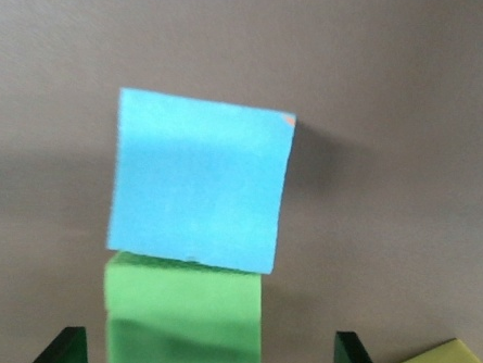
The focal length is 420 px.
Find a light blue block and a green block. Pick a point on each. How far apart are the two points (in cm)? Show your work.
Light blue block: at (202, 166), depth ~ 14.4 cm
Green block: at (185, 318), depth ~ 15.4 cm
Offset in the image plane ~ 5.5 cm
Depth offset = 15.4 - 14.4 = 1.0 cm
Distance = sqrt(offset in the image plane**2 + depth offset**2) = sqrt(5.5**2 + 1.0**2) = 5.6 cm
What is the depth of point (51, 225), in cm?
21.4
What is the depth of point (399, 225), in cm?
20.6
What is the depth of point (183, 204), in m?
0.147
